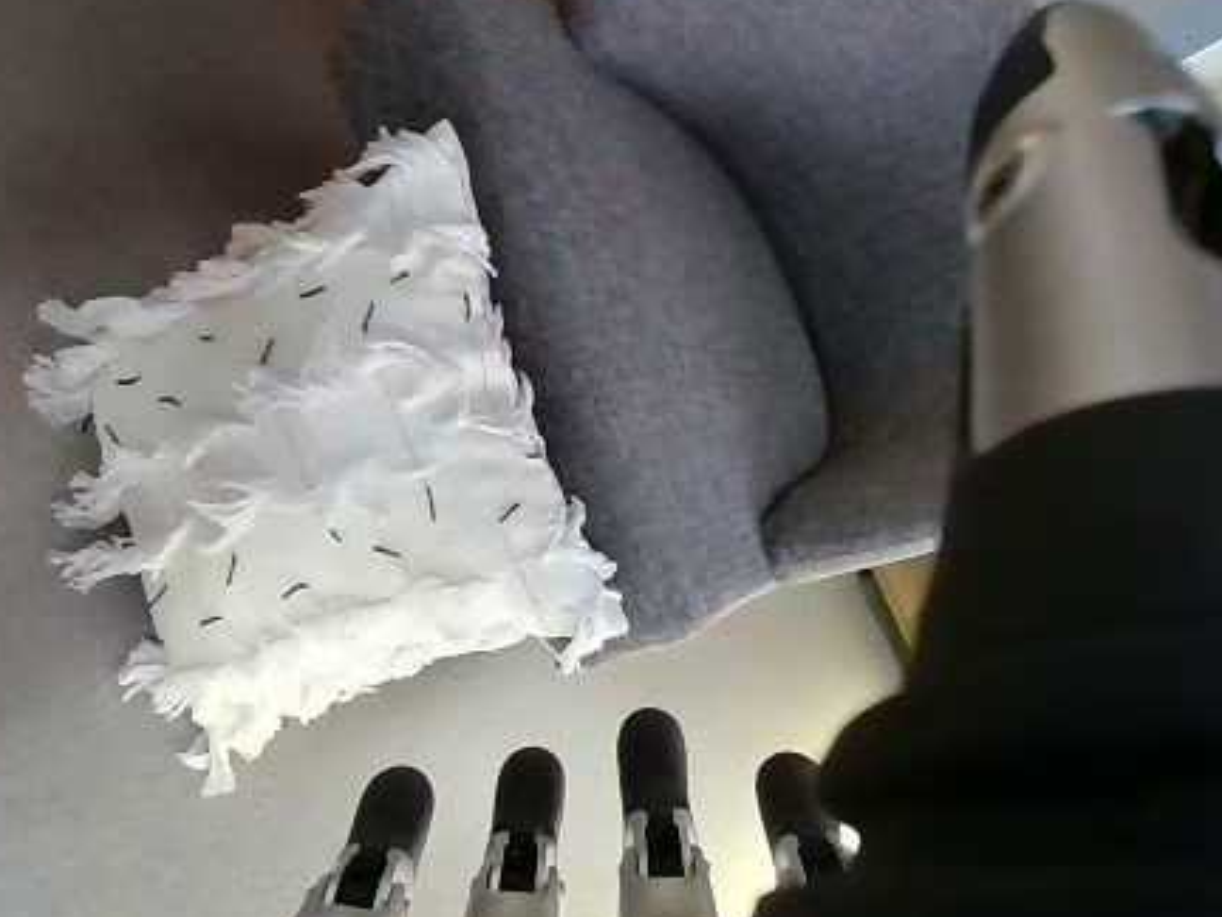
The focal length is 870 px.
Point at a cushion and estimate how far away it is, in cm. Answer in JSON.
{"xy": [326, 508], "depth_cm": 64.6}
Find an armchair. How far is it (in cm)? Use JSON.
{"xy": [666, 241], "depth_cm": 86.9}
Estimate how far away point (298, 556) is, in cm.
66.4
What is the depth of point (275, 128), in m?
1.093
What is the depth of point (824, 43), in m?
1.011
